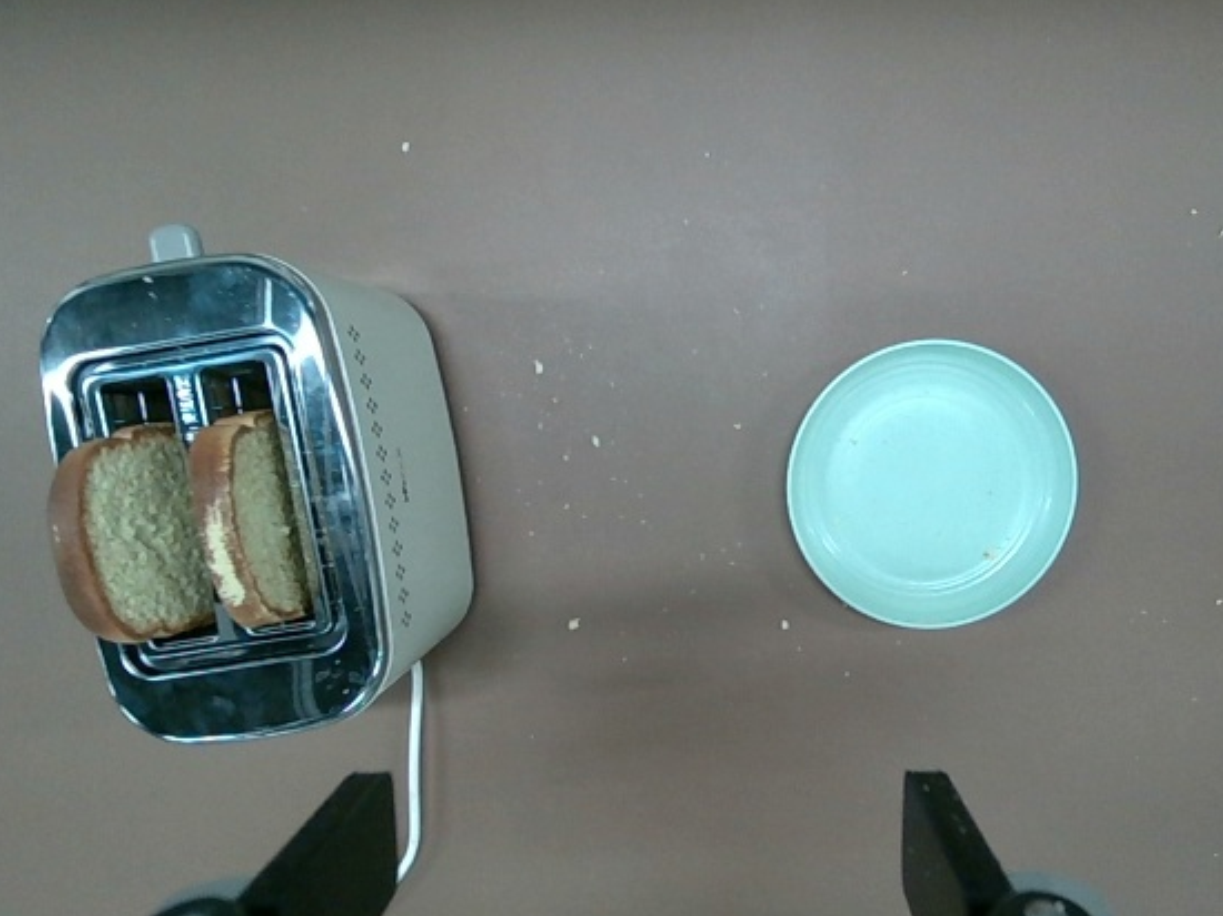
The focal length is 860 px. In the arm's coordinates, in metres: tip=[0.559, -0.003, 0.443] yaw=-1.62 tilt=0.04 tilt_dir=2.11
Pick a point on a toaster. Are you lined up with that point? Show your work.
Toaster: at (187, 341)
Spot straight below the gripper: (710, 483)
Gap right in the image ≈ -0.251 m
Gap up in the image ≈ 0.099 m
Image right, in the arm's axes = (cos(yaw), sin(yaw)) = (cos(-1.62), sin(-1.62)) = (-0.049, -0.999)
Image up, in the arm's axes = (-sin(yaw), cos(yaw)) = (0.999, -0.049)
Move = gap right * image right + gap up * image up = -0.251 * (-0.049, -0.999) + 0.099 * (0.999, -0.049) = (0.111, 0.246) m
New position = tip + move = (0.559, -0.003) + (0.111, 0.246) = (0.670, 0.243) m
Length of the move = sqrt(0.111^2 + 0.246^2) = 0.270 m
Lined up (within 0.02 m)? 0.270 >= 0.02, so no
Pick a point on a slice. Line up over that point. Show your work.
Slice: at (127, 548)
Spot straight below the gripper: (710, 483)
Gap right in the image ≈ -0.272 m
Gap up in the image ≈ 0.001 m
Image right, in the arm's axes = (cos(yaw), sin(yaw)) = (cos(-1.62), sin(-1.62)) = (-0.049, -0.999)
Image up, in the arm's axes = (-sin(yaw), cos(yaw)) = (0.999, -0.049)
Move = gap right * image right + gap up * image up = -0.272 * (-0.049, -0.999) + 0.001 * (0.999, -0.049) = (0.014, 0.272) m
New position = tip + move = (0.559, -0.003) + (0.014, 0.272) = (0.573, 0.269) m
Length of the move = sqrt(0.014^2 + 0.272^2) = 0.272 m
Lined up before moving (within 0.02 m)? 0.272 >= 0.02, so no
